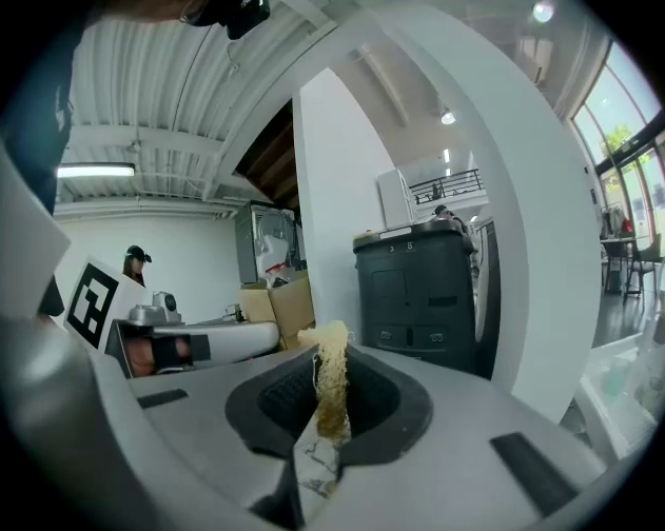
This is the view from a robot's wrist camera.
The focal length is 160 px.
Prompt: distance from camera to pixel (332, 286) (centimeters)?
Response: It's 91.3 cm away.

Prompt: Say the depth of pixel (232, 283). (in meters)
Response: It's about 2.900 m away.

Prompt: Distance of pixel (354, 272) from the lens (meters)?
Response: Estimated at 1.111 m.

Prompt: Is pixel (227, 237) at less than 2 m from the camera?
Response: no

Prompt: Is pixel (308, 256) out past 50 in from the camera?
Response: no

